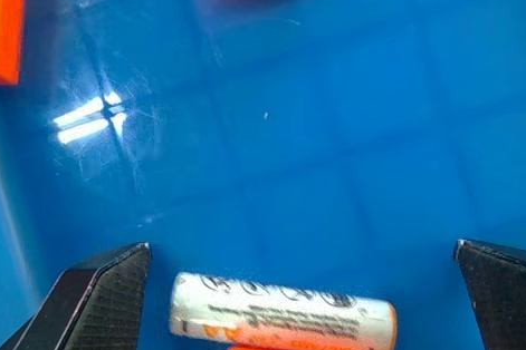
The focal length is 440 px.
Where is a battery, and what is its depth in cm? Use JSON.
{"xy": [227, 310], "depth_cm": 9.5}
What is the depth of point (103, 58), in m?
0.104
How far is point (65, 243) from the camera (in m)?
0.105
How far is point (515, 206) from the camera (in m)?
0.104
